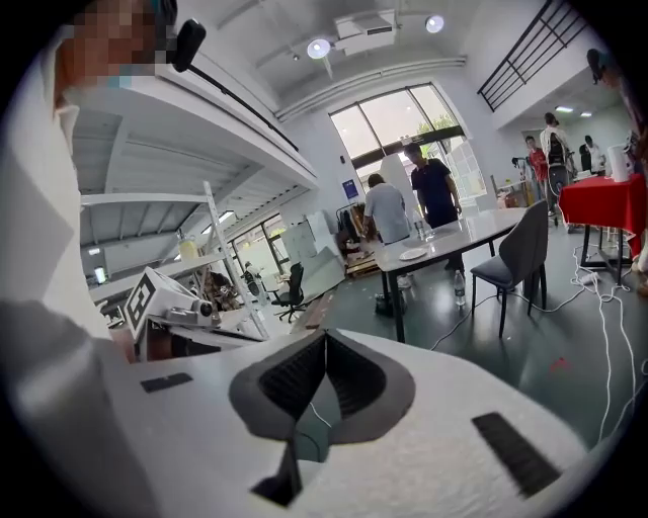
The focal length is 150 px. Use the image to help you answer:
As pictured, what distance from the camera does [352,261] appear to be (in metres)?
3.567

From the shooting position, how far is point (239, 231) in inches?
191.57

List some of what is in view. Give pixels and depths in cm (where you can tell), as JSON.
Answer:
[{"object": "white plate", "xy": [413, 253], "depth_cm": 75.9}, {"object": "grey table", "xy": [476, 232]}]

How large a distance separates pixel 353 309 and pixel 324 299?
0.852 metres

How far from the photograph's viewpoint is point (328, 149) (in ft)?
11.999

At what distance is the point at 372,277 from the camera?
274.6 centimetres

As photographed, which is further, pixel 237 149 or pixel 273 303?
pixel 273 303

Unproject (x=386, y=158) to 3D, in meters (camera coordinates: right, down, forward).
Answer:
(0.981, -1.548, 2.174)

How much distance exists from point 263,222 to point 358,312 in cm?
423.4

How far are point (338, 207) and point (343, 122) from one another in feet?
8.494

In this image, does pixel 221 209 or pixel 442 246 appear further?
pixel 221 209

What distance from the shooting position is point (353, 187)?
3693 mm

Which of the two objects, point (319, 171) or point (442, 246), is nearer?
point (442, 246)

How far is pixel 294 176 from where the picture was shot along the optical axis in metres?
2.783

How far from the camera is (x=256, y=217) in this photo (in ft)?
14.482

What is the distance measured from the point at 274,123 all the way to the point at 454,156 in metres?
4.486

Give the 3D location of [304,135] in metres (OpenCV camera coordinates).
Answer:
(-0.627, -3.360, 3.700)

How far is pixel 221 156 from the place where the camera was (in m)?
1.706
